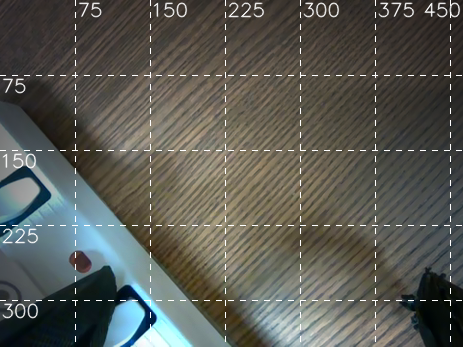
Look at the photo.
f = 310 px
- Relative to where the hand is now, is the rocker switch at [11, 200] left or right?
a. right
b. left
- b
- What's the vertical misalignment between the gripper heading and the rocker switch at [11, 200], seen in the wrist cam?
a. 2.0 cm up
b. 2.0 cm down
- a
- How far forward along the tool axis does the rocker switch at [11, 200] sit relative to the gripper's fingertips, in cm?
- 1.6 cm
